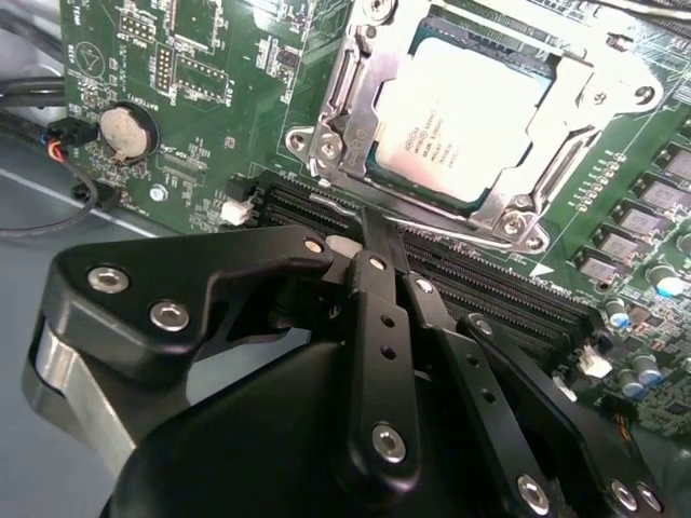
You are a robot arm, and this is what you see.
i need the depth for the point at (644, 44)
11.8 cm
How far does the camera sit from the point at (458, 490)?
7.1 cm
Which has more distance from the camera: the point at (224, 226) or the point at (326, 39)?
the point at (224, 226)
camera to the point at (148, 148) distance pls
16.9 cm
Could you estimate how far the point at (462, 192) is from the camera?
14.6 cm
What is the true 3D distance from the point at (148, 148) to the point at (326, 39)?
8.3 cm
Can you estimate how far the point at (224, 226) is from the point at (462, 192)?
9.0 cm
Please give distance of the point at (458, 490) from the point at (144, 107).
16.7 cm
